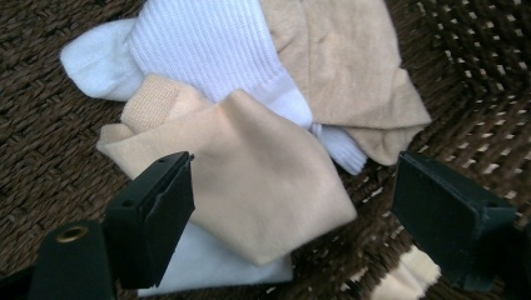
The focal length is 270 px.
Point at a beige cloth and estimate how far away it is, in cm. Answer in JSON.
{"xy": [269, 194], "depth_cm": 12.9}
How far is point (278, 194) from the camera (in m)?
0.128
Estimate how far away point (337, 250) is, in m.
0.157
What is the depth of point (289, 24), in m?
0.149
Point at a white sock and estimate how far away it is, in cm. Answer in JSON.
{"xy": [199, 41], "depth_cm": 13.7}
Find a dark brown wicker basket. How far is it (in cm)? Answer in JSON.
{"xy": [465, 38], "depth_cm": 19.6}
